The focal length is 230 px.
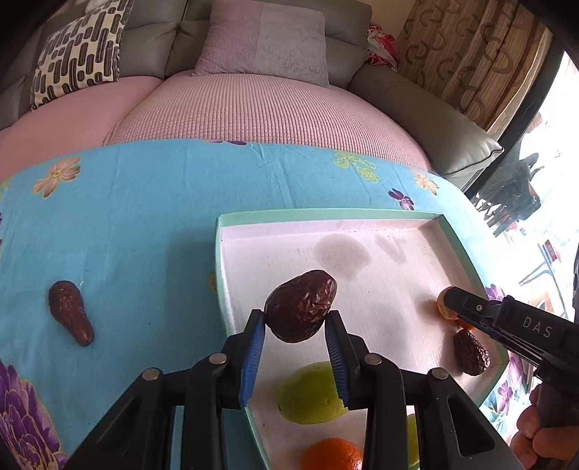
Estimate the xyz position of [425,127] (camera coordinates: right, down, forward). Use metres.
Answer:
(0.385, -0.320, 0.519)

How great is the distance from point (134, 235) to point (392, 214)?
25.7 centimetres

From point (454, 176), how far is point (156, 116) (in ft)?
2.30

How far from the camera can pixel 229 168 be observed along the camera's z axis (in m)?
0.24

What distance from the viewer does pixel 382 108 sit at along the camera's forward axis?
63.6 centimetres

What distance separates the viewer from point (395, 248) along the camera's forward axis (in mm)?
234

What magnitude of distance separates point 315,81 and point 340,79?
0.820 feet

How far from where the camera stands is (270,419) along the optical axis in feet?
0.36

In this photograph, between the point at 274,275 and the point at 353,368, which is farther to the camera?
the point at 274,275

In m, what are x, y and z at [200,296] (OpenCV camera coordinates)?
(-0.065, 0.044, 0.152)

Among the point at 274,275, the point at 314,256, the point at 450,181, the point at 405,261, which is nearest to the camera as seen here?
the point at 274,275

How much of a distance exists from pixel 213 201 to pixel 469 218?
466mm

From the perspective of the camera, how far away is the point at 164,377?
0.06 m

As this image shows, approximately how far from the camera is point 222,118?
12.98 inches

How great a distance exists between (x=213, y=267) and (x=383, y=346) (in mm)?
153

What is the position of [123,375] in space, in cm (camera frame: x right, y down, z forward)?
(-11.1, 8.9, 9.9)

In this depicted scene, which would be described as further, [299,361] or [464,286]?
[464,286]

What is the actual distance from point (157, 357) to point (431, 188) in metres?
0.47

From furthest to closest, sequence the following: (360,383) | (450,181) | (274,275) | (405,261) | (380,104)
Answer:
(380,104), (450,181), (405,261), (274,275), (360,383)

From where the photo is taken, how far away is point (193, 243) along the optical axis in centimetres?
17.8

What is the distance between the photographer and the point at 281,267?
18.3 centimetres

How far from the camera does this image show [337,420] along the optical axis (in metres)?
0.12
